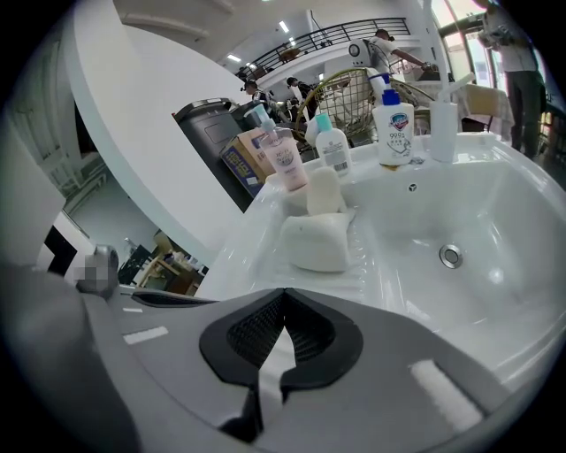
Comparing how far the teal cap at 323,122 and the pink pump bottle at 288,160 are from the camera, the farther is the pink pump bottle.
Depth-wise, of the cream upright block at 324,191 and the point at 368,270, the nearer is the point at 368,270.
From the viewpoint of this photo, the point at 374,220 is 8.5 inches away.
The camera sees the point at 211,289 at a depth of 7.0 inches.
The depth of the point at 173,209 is 14.0 inches.
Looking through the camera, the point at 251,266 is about 8.3 inches away.
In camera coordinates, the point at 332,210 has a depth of 8.5 inches.
